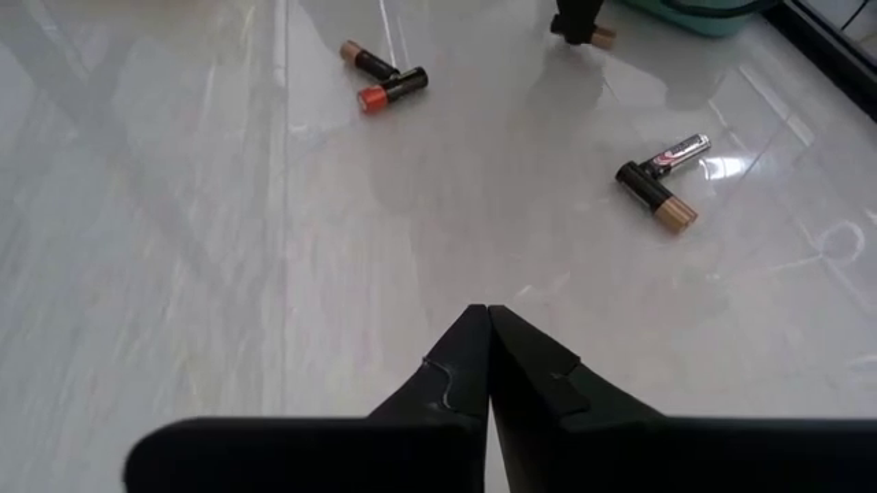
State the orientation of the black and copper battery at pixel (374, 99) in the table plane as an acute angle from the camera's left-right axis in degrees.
Roughly 37°.
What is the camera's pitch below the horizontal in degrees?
Roughly 56°.
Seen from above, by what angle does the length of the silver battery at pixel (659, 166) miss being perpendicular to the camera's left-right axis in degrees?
Roughly 56°.
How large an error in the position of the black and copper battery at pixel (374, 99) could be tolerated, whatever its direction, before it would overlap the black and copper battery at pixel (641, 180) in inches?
Roughly 5.4 inches.
